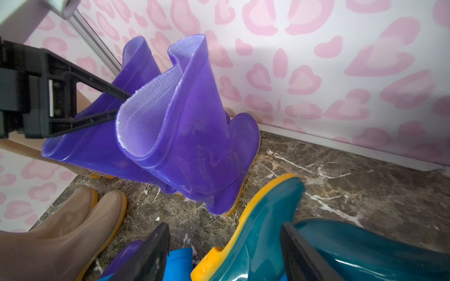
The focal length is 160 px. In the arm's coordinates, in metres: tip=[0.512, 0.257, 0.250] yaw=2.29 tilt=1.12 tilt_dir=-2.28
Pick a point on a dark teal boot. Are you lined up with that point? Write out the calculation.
Dark teal boot: pixel (256, 231)
Where the gripper would land if lowered straight down: (256, 251)
Error right in the picture ≈ 0.003 m
Error up in the picture ≈ 0.023 m
Picture right, in the arm's axes = (cos(yaw), sin(yaw)) = (cos(2.29), sin(2.29)) = (-0.659, 0.752)
Picture up, in the arm's axes = (-sin(yaw), cos(yaw)) = (-0.752, -0.659)
Move = error right · picture right + error up · picture up = 0.003 · (-0.659, 0.752) + 0.023 · (-0.752, -0.659) = (-0.019, -0.013) m
Goal = tip + move = (0.512, 0.257) + (-0.019, -0.013) = (0.493, 0.244) m
Length of the move = √((-0.019)² + (-0.013)²) = 0.023 m
Lined up (within 0.02 m)? 0.023 ≥ 0.02, so no
